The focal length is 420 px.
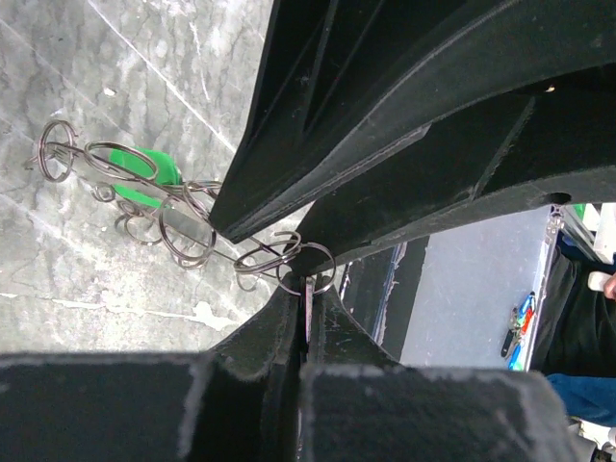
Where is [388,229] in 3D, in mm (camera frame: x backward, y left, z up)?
(-113, -22, 0)

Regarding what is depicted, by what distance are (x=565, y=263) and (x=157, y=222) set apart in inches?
41.11

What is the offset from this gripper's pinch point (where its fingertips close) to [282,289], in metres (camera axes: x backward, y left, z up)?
(0.025, 0.009, 0.001)

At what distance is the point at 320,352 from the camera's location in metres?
0.079

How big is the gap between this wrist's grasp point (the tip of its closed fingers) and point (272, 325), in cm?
5.5

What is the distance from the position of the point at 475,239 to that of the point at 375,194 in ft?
1.531

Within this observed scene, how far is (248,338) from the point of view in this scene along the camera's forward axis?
0.088 metres

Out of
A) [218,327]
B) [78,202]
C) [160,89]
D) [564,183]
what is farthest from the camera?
[218,327]

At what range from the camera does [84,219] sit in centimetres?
23.0

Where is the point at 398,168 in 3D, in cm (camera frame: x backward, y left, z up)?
(-11.5, -2.6, 1.7)

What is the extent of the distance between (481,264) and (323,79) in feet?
1.731

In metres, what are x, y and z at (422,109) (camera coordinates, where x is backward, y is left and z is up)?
(-0.077, -0.021, 0.023)

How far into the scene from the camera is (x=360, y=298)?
15.52 inches

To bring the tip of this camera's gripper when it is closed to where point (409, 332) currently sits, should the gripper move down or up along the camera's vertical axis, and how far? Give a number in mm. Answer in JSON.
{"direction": "down", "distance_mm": 94}

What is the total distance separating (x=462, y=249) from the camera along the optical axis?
0.517 metres

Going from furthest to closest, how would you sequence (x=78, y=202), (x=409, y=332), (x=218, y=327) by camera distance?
1. (x=409, y=332)
2. (x=218, y=327)
3. (x=78, y=202)

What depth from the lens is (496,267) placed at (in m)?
0.596

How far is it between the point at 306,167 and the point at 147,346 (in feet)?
0.695

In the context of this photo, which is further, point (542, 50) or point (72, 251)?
point (72, 251)

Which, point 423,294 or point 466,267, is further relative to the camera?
point 466,267

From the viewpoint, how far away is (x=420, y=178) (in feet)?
0.360

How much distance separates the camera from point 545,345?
943 mm

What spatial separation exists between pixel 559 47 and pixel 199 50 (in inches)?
9.57

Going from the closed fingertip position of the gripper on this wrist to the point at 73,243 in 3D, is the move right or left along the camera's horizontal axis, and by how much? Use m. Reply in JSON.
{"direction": "left", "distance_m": 0.127}

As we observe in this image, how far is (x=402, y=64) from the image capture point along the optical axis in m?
0.075

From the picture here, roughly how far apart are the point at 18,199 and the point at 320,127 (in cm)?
18.4

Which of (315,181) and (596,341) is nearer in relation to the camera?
(315,181)
